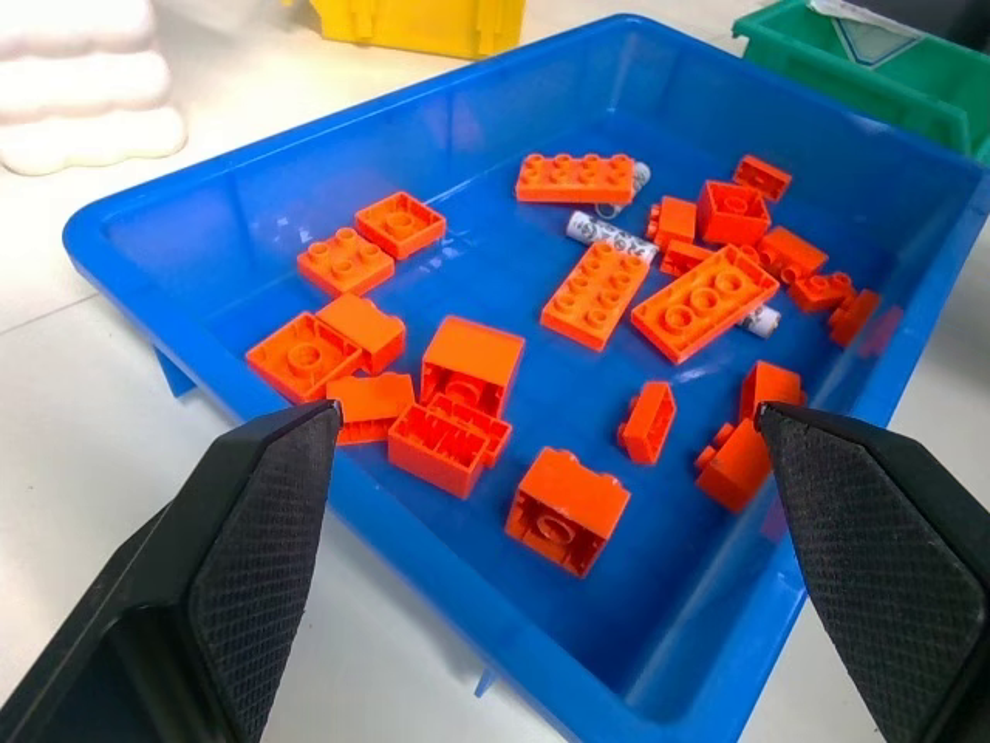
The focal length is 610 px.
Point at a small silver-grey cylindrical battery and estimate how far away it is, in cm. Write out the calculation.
Location: (590, 231)
Edge pixels: (568, 221), (653, 258)
Span in pixels = √((653 - 568)² + (258 - 221)²) = 93 px
Real span ≈ 4.6 cm
Distance = focal length × real span / span in pixels = 610 × 4.6 / 93 = 30.2 cm
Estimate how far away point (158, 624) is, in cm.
5.5
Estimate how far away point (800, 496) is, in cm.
8.9
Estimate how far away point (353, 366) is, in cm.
22.5
